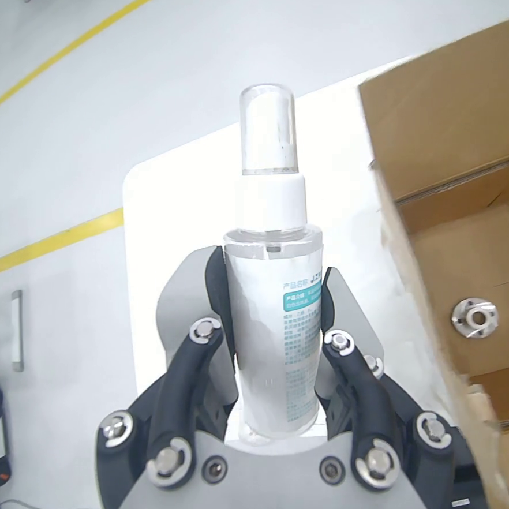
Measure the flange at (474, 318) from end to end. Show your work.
Real size ≈ 5.6 cm
Edge pixels: (474, 298), (474, 338)
Apparent size = 338 - 298 = 40 px
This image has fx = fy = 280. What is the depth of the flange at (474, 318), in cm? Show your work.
Distance = focal length × real size / apparent size = 280 × 5.6 / 40 = 39.2 cm
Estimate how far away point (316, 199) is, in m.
0.457
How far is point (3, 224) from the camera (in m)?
1.688
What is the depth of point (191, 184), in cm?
54.7
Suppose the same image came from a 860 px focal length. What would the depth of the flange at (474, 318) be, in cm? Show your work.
Distance = focal length × real size / apparent size = 860 × 5.6 / 40 = 120.4 cm
